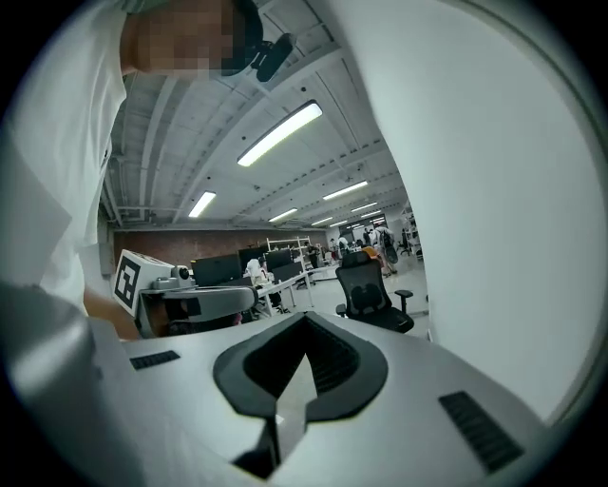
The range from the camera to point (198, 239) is 354.6 centimeters.
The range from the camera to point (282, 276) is 224.9 centimeters.
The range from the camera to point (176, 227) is 312.4 centimeters.
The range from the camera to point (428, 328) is 114.4 centimeters.
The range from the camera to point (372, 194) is 378.1 centimeters.
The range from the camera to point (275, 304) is 252.3 centimeters.
